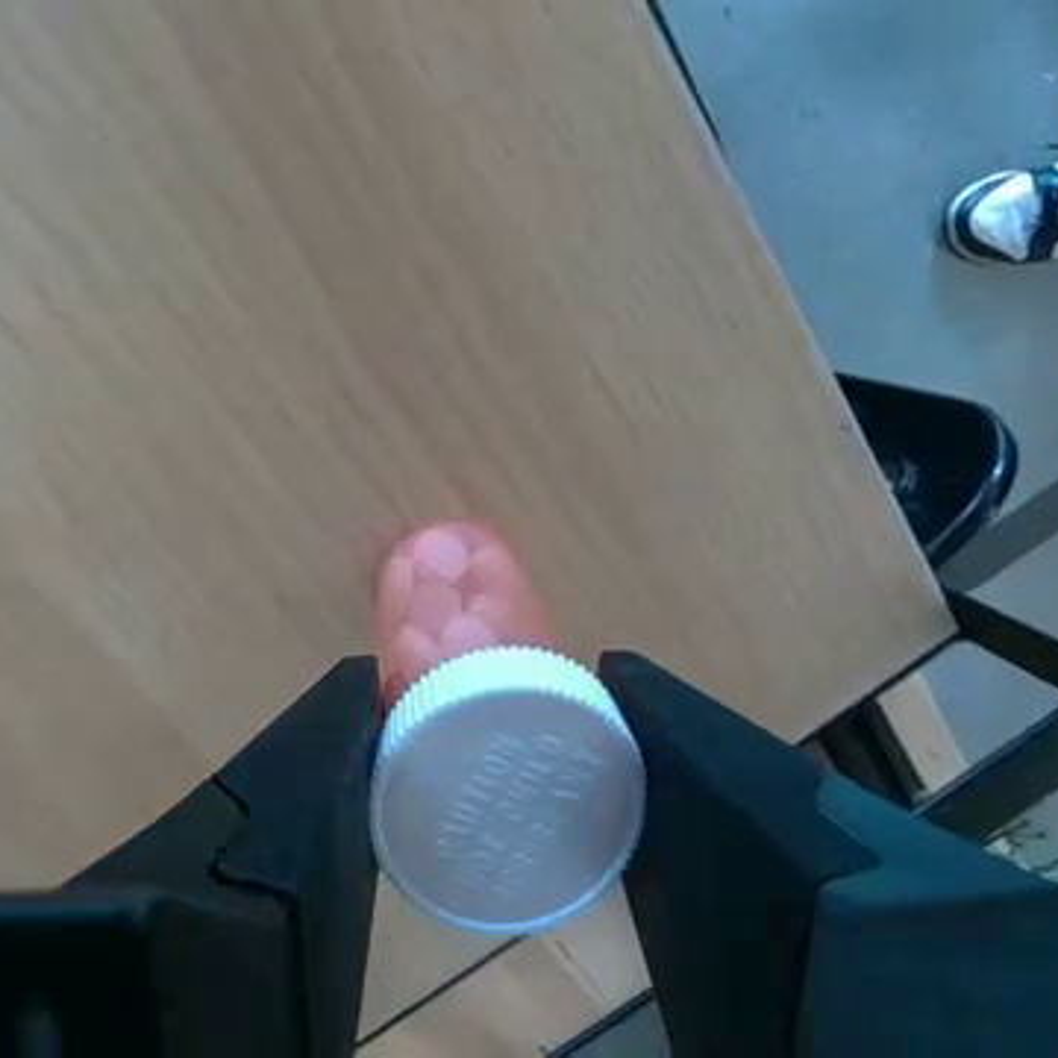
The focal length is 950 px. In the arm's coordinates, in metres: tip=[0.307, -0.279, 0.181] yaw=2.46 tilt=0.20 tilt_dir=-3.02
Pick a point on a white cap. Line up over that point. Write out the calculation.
White cap: pixel (512, 768)
Spot straight below the gripper: (502, 690)
Error right in the picture ≈ -0.004 m
Error up in the picture ≈ 0.002 m
Picture right, in the arm's axes = (cos(yaw), sin(yaw)) = (cos(2.46), sin(2.46)) = (-0.777, 0.630)
Picture up, in the arm's axes = (-sin(yaw), cos(yaw)) = (-0.630, -0.777)
Move = error right × picture right + error up × picture up = -0.004 × (-0.777, 0.630) + 0.002 × (-0.630, -0.777) = (0.002, -0.004) m
Goal = tip + move = (0.307, -0.279) + (0.002, -0.004) = (0.309, -0.283) m
Length of the move = √(0.002² + (-0.004)²) = 0.004 m
Lined up before moving (within 0.02 m)? 0.004 < 0.02, so yes
